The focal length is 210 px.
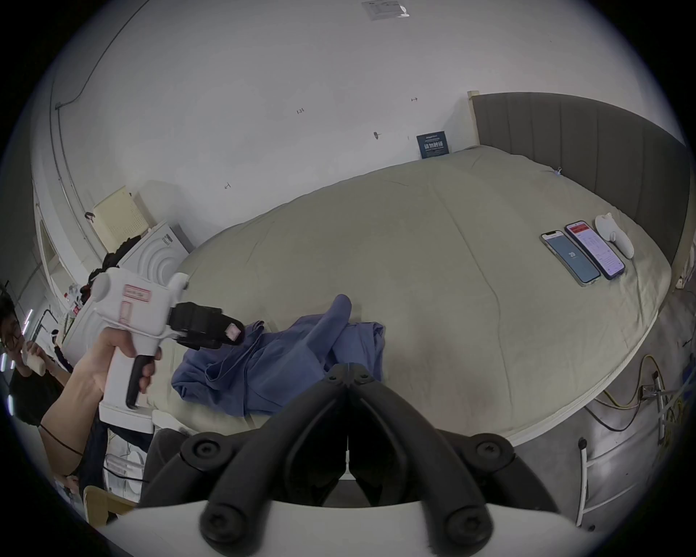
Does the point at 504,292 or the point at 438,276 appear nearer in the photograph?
the point at 504,292

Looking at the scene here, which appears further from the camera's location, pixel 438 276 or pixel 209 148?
pixel 209 148

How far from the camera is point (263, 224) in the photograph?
90.5 cm

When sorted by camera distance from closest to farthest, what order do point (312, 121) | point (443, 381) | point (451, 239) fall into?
1. point (443, 381)
2. point (451, 239)
3. point (312, 121)

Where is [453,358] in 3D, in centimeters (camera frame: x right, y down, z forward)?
(13.1, 9.8, 22.2)

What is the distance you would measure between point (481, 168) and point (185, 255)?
74.99 inches

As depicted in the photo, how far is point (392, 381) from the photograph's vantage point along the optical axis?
23.0 centimetres

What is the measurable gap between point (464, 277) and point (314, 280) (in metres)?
0.290

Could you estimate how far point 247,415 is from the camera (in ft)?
0.787

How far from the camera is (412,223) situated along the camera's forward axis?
46.5 centimetres

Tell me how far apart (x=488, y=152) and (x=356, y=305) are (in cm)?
94.0

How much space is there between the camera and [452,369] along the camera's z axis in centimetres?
21.2

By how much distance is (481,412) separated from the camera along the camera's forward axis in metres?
0.162

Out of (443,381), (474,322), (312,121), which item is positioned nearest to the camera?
(443,381)

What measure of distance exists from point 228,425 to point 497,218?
65.5 centimetres

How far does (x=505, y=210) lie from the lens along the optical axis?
377 mm

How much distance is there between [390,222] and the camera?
1.634 ft

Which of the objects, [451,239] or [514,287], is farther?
[451,239]

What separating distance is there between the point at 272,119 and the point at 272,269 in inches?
37.65

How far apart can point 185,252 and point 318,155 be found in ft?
4.064

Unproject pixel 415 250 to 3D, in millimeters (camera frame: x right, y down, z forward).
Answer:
(135, -57, 392)

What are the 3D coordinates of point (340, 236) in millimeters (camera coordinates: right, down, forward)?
(-19, -110, 529)

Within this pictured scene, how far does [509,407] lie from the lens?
0.492 feet
